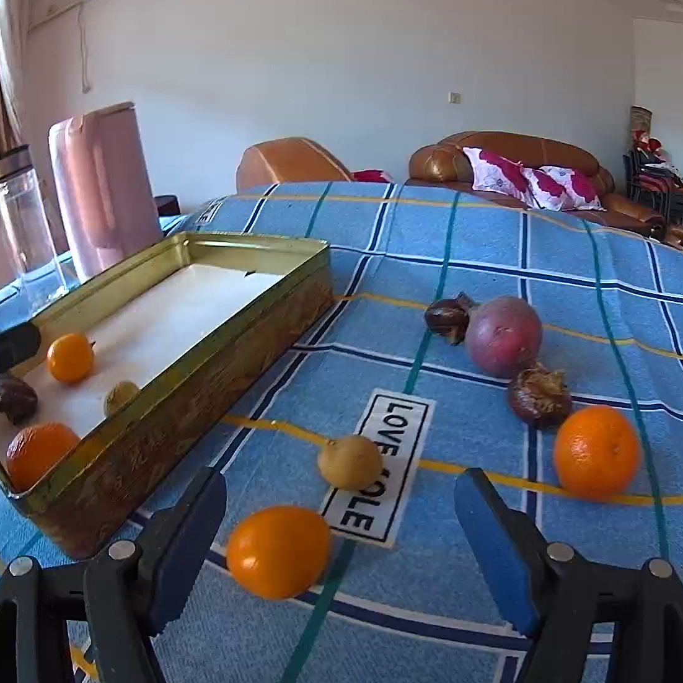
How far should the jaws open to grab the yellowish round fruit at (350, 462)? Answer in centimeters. 2.9 centimeters
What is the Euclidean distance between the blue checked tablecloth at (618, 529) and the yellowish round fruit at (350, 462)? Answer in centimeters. 13.8 centimeters
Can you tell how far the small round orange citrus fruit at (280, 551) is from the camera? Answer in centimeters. 12.1 centimeters
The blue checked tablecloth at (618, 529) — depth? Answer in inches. 5.3 inches
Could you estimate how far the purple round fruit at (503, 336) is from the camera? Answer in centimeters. 20.6 centimeters
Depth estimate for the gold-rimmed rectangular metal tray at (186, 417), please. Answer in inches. 7.5 inches
